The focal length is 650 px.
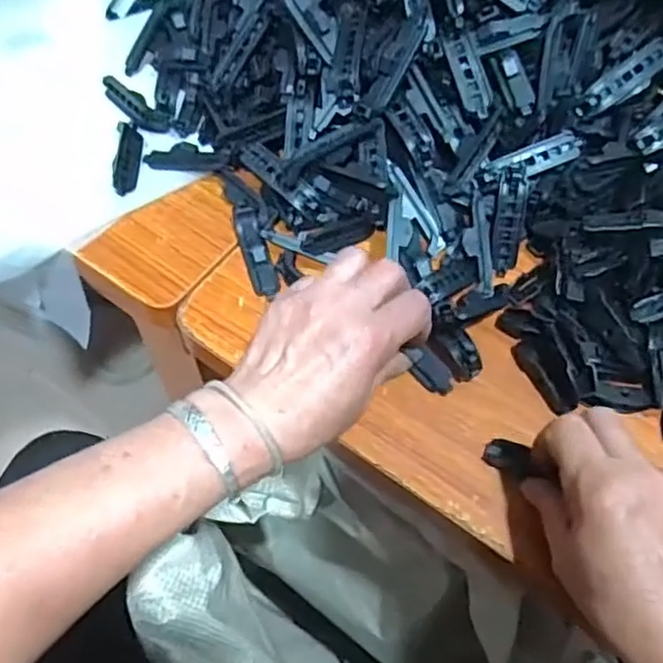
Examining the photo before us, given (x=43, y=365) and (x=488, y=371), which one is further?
(x=43, y=365)

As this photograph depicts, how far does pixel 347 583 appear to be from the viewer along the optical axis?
0.64 meters

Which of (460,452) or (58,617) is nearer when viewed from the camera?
(58,617)

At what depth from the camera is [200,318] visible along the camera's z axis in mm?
436

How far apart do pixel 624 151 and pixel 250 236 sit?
0.848ft

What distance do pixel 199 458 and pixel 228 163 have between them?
0.24 metres

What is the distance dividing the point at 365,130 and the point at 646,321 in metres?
0.22

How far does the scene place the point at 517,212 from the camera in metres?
0.44

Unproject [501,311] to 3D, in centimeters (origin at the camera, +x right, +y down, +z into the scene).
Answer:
(11.6, -1.4, 44.6)

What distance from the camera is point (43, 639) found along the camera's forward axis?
0.28 m

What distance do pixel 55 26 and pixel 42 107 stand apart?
0.261 ft

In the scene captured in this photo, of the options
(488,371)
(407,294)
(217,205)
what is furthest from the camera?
(217,205)

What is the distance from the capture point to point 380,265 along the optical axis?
38.2cm

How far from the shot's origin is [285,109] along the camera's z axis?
460 millimetres

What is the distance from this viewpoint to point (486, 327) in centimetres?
44.2

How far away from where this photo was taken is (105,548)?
11.64 inches

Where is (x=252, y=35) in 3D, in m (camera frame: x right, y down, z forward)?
(-0.058, -0.218, 0.482)

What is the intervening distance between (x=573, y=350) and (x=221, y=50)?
330 mm

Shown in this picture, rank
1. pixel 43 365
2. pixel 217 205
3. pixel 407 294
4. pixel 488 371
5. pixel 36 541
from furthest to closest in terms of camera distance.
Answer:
pixel 43 365, pixel 217 205, pixel 488 371, pixel 407 294, pixel 36 541

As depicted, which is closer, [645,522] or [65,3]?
[645,522]

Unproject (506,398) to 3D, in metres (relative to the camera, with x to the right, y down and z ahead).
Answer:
(0.112, 0.043, 0.420)

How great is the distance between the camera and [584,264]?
1.405ft

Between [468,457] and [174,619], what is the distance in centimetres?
23.9
